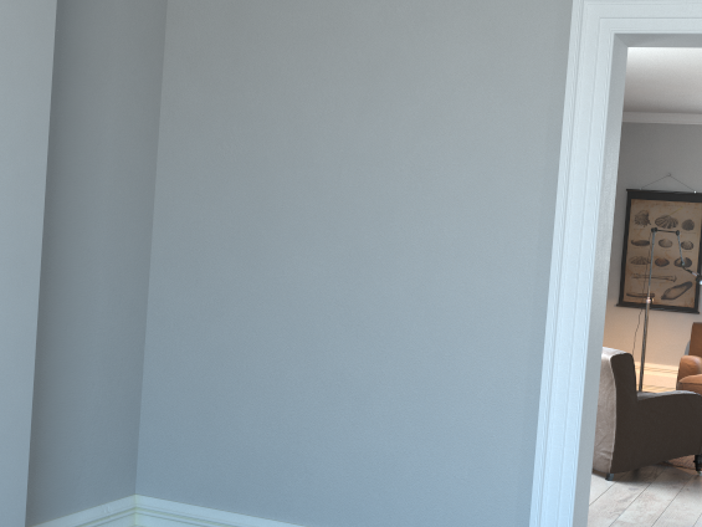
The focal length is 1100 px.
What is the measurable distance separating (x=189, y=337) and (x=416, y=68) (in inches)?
50.3

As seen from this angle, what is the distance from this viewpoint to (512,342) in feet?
11.6

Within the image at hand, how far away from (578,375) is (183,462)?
152 centimetres

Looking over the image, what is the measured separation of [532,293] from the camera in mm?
3512

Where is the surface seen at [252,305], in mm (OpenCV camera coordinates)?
(-347, 149, 3947)

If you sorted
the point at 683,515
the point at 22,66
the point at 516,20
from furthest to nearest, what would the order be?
the point at 683,515 → the point at 516,20 → the point at 22,66

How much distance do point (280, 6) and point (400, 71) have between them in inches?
20.6

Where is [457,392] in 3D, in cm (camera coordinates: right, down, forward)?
(35, 43, 362)

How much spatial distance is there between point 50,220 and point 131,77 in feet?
2.09

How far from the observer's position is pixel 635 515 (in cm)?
578

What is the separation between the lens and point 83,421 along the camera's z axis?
385 centimetres

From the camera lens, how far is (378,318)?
374cm

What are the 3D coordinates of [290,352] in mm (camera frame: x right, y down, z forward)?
(-212, 313, 3882)

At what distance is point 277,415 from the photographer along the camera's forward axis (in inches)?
154

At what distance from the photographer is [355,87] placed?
3781mm

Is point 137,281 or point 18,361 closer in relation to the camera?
point 18,361

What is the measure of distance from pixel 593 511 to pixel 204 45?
130 inches

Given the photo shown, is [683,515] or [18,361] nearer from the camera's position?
[18,361]

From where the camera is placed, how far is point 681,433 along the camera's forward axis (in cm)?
676

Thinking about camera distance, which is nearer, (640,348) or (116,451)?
(116,451)

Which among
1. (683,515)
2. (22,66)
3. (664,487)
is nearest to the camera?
(22,66)

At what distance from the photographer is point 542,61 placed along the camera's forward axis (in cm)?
350

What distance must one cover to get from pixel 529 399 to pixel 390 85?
3.77ft
